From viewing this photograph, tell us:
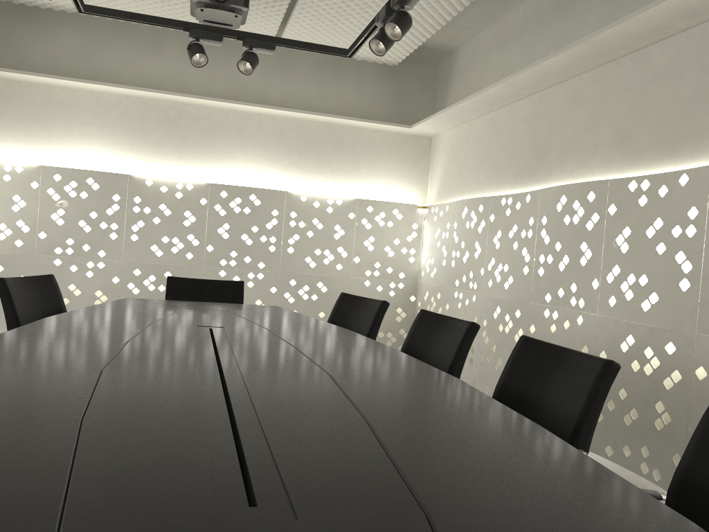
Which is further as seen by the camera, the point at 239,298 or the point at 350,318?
the point at 239,298

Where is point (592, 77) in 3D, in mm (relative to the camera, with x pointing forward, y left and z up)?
(3232, -1252, 989)

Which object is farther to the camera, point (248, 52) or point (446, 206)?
point (446, 206)

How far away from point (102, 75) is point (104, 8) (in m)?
1.66

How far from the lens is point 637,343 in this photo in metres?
2.65

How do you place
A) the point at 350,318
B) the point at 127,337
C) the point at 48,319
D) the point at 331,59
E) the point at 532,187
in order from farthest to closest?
the point at 331,59
the point at 532,187
the point at 350,318
the point at 48,319
the point at 127,337

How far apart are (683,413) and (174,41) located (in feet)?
14.0

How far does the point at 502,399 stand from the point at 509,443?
2.48 feet

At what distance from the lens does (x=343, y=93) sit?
515 centimetres

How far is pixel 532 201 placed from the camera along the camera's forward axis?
359 cm

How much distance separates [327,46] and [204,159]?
1823mm

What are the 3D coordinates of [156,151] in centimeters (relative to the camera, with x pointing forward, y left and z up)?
(478, 154, 89)

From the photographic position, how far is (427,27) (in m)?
4.07

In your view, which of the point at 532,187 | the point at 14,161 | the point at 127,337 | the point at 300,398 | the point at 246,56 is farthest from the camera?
the point at 14,161

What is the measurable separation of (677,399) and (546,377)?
110 centimetres

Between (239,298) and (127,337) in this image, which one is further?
(239,298)

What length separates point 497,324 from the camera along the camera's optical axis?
12.6 ft

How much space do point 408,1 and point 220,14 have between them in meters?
1.43

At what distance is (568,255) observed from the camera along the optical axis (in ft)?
10.5

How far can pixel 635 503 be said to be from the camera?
2.71ft

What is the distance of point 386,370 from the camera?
5.37 ft

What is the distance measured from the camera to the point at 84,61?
4626 mm

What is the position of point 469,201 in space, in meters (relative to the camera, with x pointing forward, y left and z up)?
(4.34, -0.81, 0.46)
